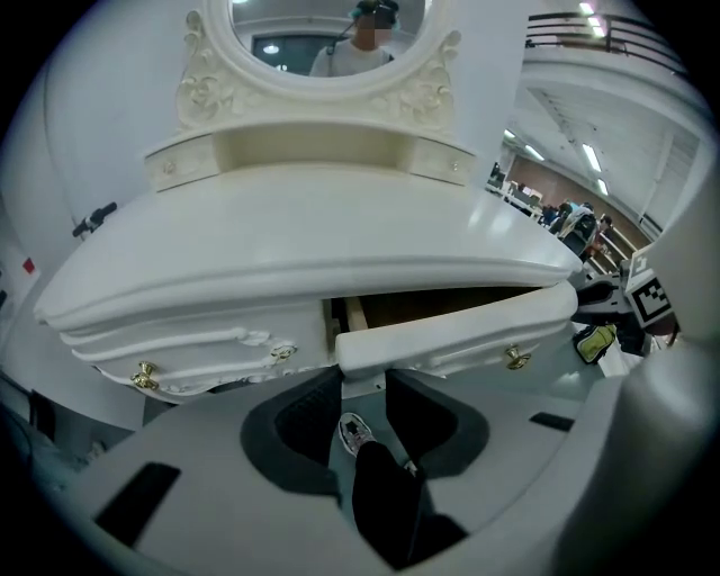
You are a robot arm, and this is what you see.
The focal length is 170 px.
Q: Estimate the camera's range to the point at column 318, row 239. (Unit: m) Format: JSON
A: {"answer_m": 0.098}
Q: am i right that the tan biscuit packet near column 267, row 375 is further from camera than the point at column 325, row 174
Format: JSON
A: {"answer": null}
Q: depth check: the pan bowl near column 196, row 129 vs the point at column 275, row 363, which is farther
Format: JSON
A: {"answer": null}
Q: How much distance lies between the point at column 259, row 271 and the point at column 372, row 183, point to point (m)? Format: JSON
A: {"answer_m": 0.191}
